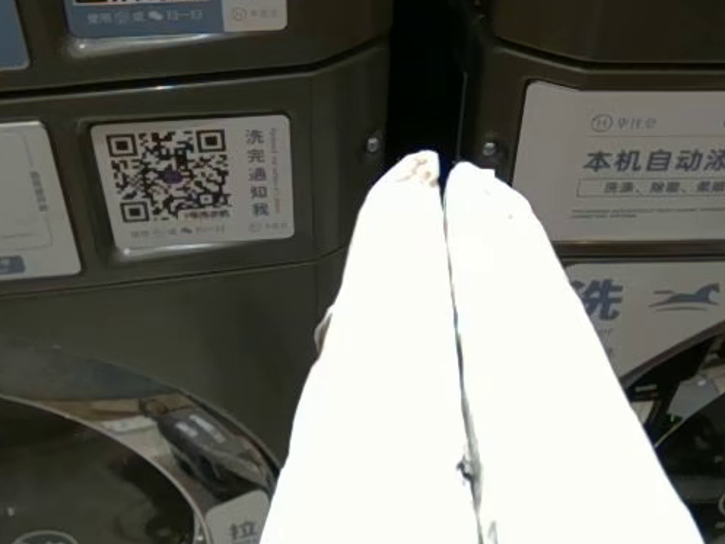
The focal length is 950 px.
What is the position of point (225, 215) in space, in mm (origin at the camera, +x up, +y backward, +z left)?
(33, -538, 78)

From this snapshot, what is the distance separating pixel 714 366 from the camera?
0.677m

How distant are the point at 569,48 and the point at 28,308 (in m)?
0.339

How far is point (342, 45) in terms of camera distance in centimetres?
47.5

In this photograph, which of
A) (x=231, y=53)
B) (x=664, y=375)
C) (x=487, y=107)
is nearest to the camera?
(x=231, y=53)

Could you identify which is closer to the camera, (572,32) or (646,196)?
(572,32)

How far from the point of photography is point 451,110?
56.3 centimetres

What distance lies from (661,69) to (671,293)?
0.571 ft

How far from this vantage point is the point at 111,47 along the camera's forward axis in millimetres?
447

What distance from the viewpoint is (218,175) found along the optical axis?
20.31 inches

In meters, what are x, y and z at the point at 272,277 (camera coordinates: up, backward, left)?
(-0.003, -0.580, 0.056)

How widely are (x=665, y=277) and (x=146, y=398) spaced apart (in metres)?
0.351

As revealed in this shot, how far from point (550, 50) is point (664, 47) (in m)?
0.056

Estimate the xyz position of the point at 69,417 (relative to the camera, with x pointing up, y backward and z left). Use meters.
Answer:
(-0.100, -0.656, 0.204)

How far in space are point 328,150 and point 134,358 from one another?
0.646ft

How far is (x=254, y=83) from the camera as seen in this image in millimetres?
477

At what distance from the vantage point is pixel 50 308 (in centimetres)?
56.1

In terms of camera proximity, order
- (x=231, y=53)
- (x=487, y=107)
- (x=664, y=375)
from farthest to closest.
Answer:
(x=664, y=375)
(x=487, y=107)
(x=231, y=53)

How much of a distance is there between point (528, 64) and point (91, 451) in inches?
16.58

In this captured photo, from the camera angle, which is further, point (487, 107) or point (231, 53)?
point (487, 107)

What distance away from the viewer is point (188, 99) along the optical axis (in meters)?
0.477

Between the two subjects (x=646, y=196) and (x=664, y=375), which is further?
(x=664, y=375)

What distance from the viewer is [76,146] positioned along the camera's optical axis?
48.3cm
